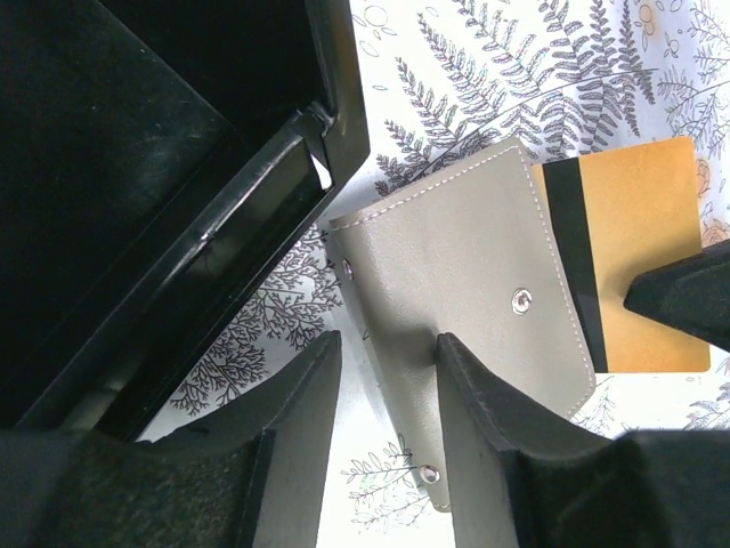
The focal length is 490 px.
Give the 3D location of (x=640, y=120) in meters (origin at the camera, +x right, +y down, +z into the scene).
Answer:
(0.125, -0.069, 0.213)

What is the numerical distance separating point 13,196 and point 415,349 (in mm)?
108

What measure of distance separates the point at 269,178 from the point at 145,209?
0.05 meters

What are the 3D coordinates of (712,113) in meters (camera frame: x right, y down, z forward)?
(0.177, -0.082, 0.238)

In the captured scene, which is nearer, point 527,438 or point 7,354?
point 527,438

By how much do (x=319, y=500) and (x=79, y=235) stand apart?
8.5cm

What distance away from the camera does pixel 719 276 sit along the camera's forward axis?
0.498 feet

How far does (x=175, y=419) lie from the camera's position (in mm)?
134

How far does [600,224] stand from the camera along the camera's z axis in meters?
0.17

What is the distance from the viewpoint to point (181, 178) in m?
0.13

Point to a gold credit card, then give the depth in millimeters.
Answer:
(646, 246), 164 millimeters

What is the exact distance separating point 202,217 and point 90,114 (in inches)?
2.09

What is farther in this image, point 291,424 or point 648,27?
point 648,27

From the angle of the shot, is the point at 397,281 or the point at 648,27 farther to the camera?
the point at 648,27

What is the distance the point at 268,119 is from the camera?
0.11 metres

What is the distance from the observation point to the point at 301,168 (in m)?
0.10

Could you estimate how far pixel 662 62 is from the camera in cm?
21.8

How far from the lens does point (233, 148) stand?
5.29 inches
